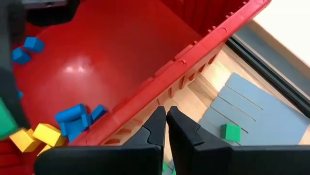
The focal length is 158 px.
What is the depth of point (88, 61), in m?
0.41
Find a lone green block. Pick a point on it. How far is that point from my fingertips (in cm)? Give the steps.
Where the fingertips would meet: at (169, 113), depth ≈ 10.9 cm
Lone green block: at (231, 132), depth ≈ 31.5 cm
Forward = object depth - fingertip depth = 31.5 - 10.9 = 20.6 cm
Right of the fingertips ≈ 14.5 cm
Down from the fingertips ≈ 7.4 cm
Distance = sqrt(forward^2 + right^2 + down^2) = sqrt(20.6^2 + 14.5^2 + 7.4^2) = 26.3 cm
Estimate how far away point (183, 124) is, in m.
0.08
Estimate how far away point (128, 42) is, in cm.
42.0
